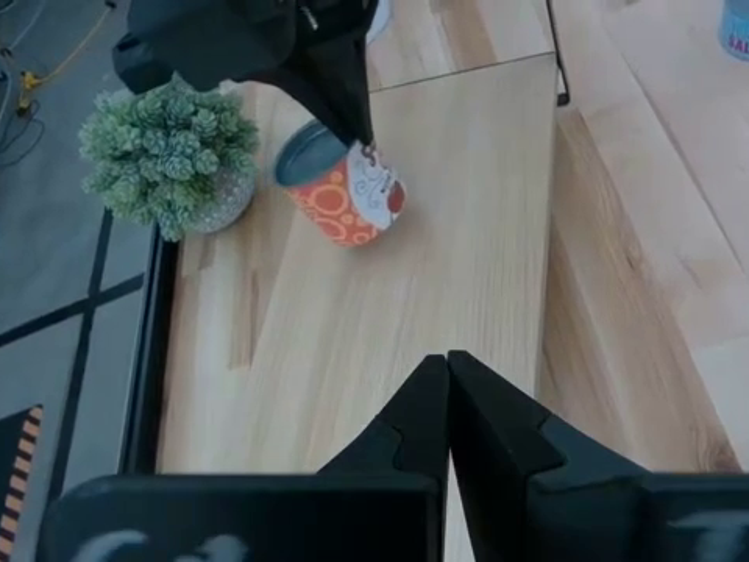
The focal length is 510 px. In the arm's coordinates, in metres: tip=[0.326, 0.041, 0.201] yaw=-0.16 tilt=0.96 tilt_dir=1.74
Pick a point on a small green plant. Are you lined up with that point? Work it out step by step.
Small green plant: pixel (170, 149)
Going straight down, the gripper lands at: (580, 500)
Gap right in the image ≈ -0.249 m
Gap up in the image ≈ 0.259 m
Image right, in the arm's axes = (cos(yaw), sin(yaw)) = (cos(-0.16), sin(-0.16)) = (0.987, -0.159)
Image up, in the arm's axes = (-sin(yaw), cos(yaw)) = (0.159, 0.987)
Move = gap right · image right + gap up · image up = -0.249 · (0.987, -0.159) + 0.259 · (0.159, 0.987) = (-0.205, 0.295) m
Target = tip + move = (0.326, 0.041) + (-0.205, 0.295) = (0.121, 0.336) m
Distance to move = √((-0.205)² + 0.295²) = 0.359 m
Lined up (within 0.02 m)? 0.359 ≥ 0.02, so no
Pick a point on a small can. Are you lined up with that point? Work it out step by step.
Small can: pixel (348, 191)
Going straight down, the gripper lands at: (580, 500)
Gap right in the image ≈ -0.084 m
Gap up in the image ≈ 0.156 m
Image right, in the arm's axes = (cos(yaw), sin(yaw)) = (cos(-0.16), sin(-0.16)) = (0.987, -0.159)
Image up, in the arm's axes = (-sin(yaw), cos(yaw)) = (0.159, 0.987)
Move = gap right · image right + gap up · image up = -0.084 · (0.987, -0.159) + 0.156 · (0.159, 0.987) = (-0.058, 0.167) m
Target = tip + move = (0.326, 0.041) + (-0.058, 0.167) = (0.268, 0.208) m
Distance to move = √((-0.058)² + 0.167²) = 0.177 m
Lined up (within 0.02 m)? 0.177 ≥ 0.02, so no
